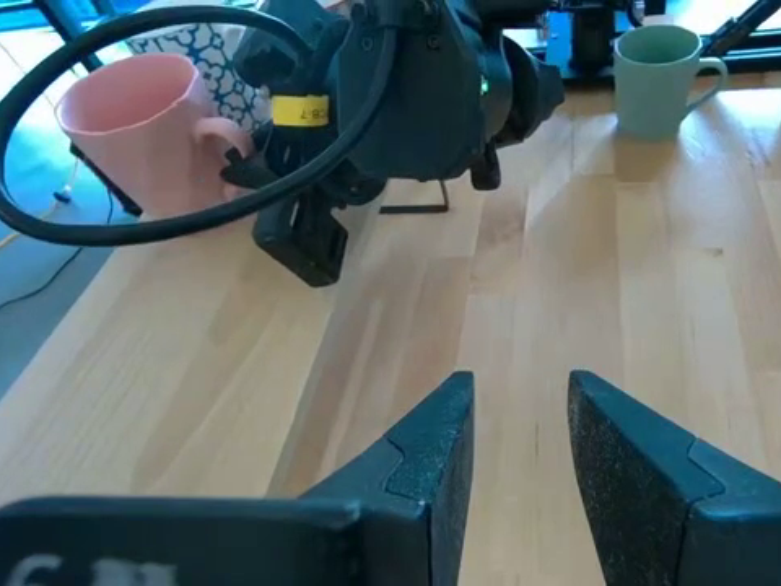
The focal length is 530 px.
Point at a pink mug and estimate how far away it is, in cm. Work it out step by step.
Position in the image: (160, 127)
Edge pixels: (108, 176), (210, 96)
Apparent span = √((210 − 108)² + (176 − 96)²) = 130 px
Physical span ≈ 8.5 cm
Distance = focal length × physical span ÷ apparent span = 530 × 8.5 ÷ 130 = 34.7 cm
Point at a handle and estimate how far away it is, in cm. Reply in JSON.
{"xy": [710, 62], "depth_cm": 56.6}
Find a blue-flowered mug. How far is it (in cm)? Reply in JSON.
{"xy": [202, 41], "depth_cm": 38.2}
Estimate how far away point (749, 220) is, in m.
0.51
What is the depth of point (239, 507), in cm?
3.5
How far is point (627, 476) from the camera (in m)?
0.07
